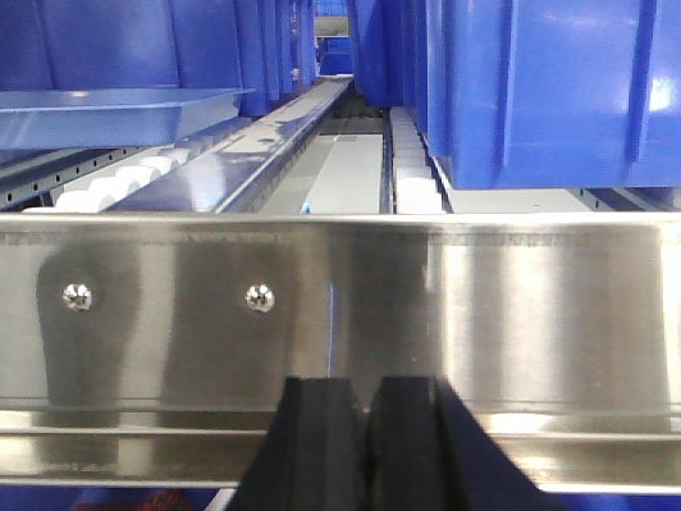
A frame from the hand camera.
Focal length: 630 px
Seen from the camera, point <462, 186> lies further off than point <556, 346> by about fifteen centimetres.
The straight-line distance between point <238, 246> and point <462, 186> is eighteen centimetres.
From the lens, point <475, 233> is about twenty centimetres away.
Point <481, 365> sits twenty-one centimetres from the camera.
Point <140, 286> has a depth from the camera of twenty-one centimetres.
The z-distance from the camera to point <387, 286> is twenty-one centimetres.
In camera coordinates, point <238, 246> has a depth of twenty centimetres.
